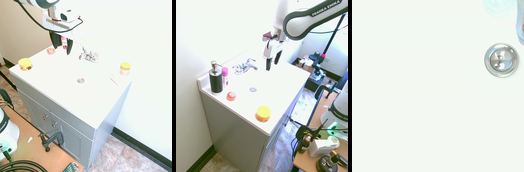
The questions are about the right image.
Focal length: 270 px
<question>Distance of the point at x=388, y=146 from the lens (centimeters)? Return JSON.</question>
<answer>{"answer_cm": 45.9}</answer>
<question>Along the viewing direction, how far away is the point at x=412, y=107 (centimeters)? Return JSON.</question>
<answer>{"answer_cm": 45.7}</answer>
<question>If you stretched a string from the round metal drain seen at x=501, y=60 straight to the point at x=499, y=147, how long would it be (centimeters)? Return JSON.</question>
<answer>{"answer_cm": 14.0}</answer>
